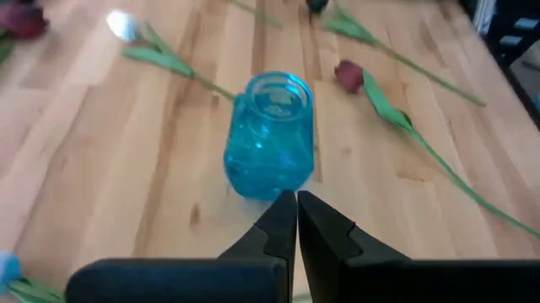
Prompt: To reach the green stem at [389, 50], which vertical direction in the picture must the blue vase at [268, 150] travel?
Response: up

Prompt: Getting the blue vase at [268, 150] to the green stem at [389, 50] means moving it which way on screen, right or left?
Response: right

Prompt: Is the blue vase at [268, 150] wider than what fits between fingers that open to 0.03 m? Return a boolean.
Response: true

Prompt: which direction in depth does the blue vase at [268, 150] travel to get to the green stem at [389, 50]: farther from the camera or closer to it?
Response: farther

